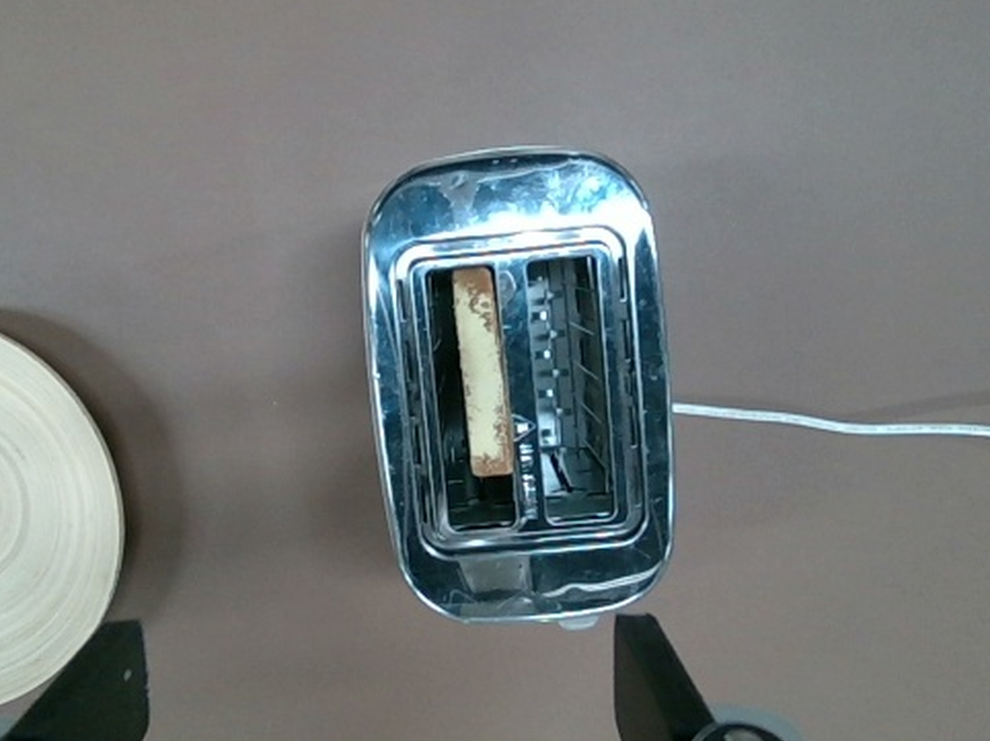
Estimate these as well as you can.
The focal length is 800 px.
Q: If the arm adds an item to the right end of the row formed by the toast and the toaster, which one does it go next to, the toaster or the toast? Answer in JSON.
A: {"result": "the toaster"}
Q: If a tool must reach the toaster from the side not facing the toast, is that left or right, from the camera's view? Answer in JSON.
A: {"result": "right"}
